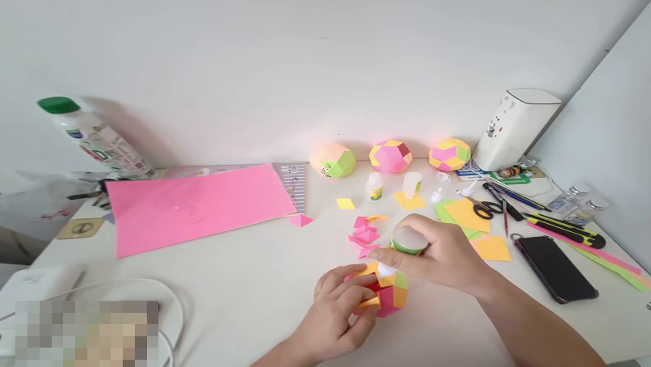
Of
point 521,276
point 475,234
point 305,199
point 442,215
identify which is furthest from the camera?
point 305,199

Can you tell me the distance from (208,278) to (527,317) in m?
0.45

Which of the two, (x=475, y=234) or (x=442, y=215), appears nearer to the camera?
(x=475, y=234)

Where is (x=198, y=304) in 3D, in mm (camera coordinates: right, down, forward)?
(-184, 237, 391)

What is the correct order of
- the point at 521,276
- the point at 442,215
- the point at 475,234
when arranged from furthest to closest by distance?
the point at 442,215
the point at 475,234
the point at 521,276

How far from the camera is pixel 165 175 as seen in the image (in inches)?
26.68

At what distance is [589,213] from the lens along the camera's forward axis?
40.5 centimetres

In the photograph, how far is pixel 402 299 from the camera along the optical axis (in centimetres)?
28.5

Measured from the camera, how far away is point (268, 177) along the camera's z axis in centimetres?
61.8

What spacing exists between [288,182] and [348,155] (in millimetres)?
153

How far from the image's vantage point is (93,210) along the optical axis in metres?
0.59

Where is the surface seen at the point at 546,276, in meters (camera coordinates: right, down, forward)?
(0.353, 0.192, 0.323)

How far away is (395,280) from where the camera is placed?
0.952 ft

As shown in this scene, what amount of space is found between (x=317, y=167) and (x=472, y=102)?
39.2cm

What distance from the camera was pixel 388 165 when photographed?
1.869 ft

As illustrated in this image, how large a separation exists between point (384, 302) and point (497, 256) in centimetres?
25.7

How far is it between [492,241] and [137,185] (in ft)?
2.31

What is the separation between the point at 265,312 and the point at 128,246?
0.970 ft

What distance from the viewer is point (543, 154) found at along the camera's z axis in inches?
22.32

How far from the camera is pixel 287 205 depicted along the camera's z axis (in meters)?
0.54

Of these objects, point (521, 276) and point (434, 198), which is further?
point (434, 198)

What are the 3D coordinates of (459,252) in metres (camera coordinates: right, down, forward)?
(0.117, 0.078, 0.199)
